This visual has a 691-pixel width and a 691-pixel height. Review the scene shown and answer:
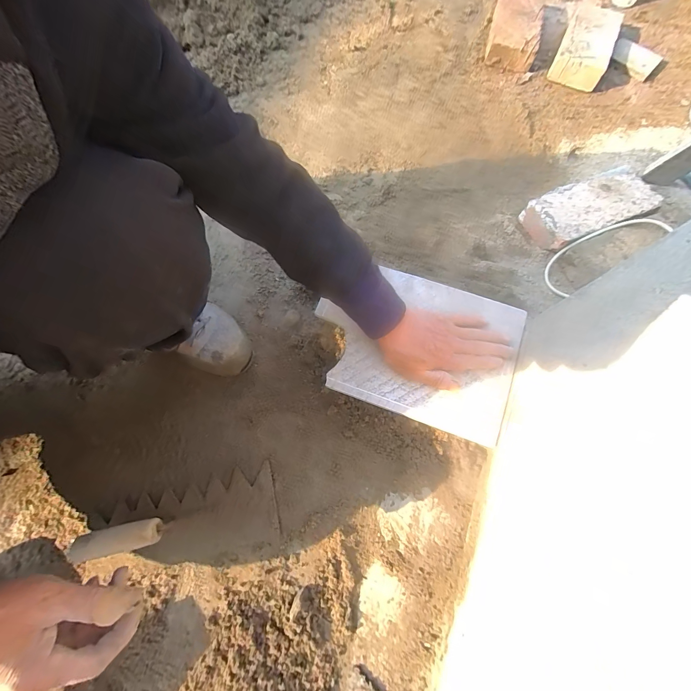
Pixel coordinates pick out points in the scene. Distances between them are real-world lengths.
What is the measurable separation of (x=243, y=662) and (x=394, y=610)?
203mm

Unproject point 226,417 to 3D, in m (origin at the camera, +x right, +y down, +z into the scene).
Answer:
(-0.192, 0.116, 0.524)

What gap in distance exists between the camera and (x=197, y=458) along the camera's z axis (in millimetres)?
508

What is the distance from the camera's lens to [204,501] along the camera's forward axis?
48.2cm

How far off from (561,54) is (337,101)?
0.546m

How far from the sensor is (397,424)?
47.7 centimetres

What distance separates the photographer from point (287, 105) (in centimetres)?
80.3

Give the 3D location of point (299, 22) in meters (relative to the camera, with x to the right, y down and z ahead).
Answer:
(-0.124, -0.872, 0.879)

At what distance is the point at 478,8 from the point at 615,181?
688 mm

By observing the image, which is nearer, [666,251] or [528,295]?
[666,251]

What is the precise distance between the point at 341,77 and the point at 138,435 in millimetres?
930

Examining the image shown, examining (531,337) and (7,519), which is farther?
(7,519)

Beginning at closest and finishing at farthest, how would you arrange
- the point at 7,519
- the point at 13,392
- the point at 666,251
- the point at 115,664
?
the point at 666,251 → the point at 115,664 → the point at 7,519 → the point at 13,392

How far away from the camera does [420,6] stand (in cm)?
89.8

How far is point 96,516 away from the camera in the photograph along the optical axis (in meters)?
0.489

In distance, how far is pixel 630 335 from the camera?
0.272 meters

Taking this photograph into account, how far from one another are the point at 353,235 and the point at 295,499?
380mm

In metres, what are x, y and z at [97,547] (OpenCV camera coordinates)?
(-0.312, 0.254, 0.409)

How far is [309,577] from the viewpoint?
454 millimetres

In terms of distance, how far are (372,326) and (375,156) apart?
1.709 feet

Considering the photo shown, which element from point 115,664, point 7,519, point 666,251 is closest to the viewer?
point 666,251

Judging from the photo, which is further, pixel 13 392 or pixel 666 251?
pixel 13 392

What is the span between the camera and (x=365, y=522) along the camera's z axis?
1.541 ft
